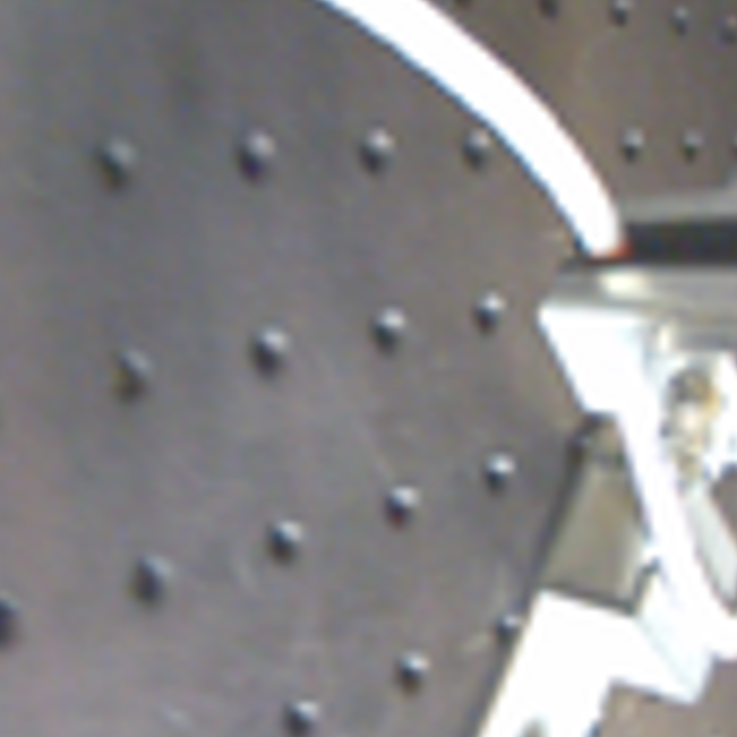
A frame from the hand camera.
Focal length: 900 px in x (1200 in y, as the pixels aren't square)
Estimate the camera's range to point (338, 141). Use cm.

approx. 15.8cm

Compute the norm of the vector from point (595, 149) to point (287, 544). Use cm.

approx. 9.8cm

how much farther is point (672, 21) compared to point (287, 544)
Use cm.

approx. 6.5cm

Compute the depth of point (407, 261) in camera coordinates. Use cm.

approx. 16.7cm

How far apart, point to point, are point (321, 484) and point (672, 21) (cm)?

approx. 13.6cm

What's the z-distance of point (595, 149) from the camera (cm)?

approx. 19.7cm

